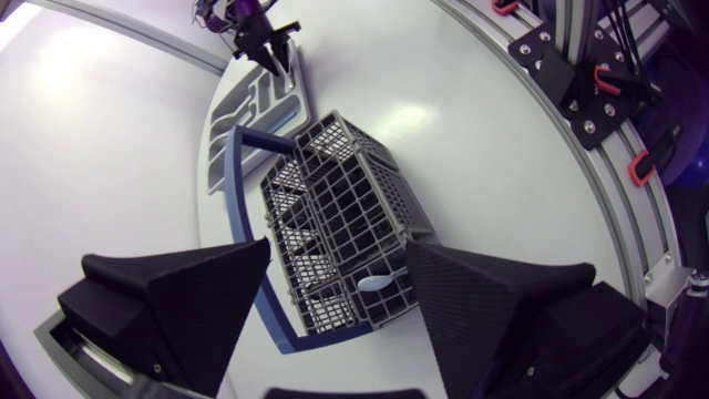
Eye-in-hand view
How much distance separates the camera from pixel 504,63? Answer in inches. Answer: 10.5 inches
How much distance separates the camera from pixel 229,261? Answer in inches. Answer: 2.8 inches
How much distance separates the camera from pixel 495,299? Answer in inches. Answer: 1.7 inches
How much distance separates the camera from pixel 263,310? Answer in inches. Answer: 5.7 inches
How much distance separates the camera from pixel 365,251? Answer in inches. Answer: 8.5 inches
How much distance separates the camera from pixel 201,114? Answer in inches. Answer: 38.6 inches
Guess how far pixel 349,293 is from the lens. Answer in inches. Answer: 8.4 inches
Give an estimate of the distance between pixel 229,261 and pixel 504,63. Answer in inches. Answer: 14.7 inches
